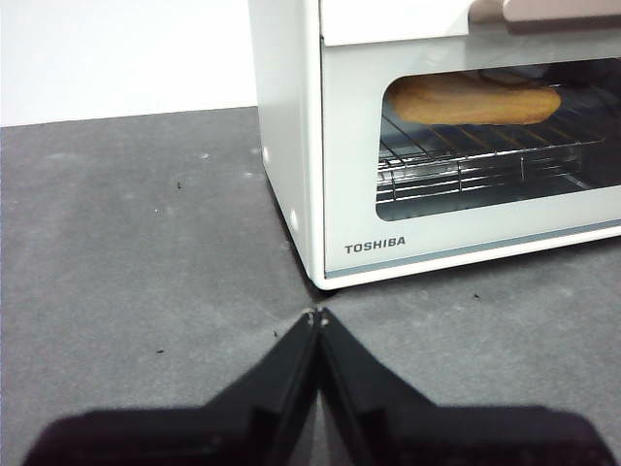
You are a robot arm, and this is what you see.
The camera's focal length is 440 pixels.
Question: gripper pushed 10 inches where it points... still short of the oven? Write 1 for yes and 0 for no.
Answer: 0

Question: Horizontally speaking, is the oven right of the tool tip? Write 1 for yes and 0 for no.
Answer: 1

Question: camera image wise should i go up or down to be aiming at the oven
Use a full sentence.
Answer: Seen from the hand camera, aiming at the oven calls for a shift up.

